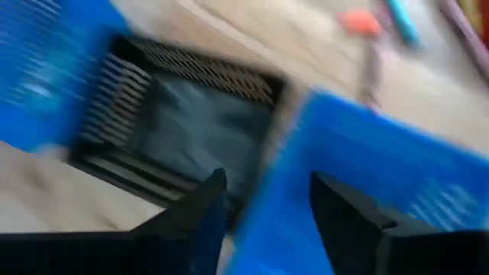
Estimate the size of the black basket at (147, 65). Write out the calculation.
Physical span ~ 14.2 cm
Opposite edges: (153, 201), (197, 53)
Span in the image = sqrt((197 - 153)**2 + (201 - 53)**2) = 154 px
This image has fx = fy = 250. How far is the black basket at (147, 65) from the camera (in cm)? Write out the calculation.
Distance = focal length * physical span / span in the image = 250 * 14.2 / 154 = 23.1 cm
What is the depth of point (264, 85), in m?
0.217
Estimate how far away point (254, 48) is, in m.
0.223
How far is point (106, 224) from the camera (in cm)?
24.3
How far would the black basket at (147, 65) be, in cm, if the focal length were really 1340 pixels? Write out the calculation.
Distance = focal length * physical span / span in the image = 1340 * 14.2 / 154 = 123.6 cm
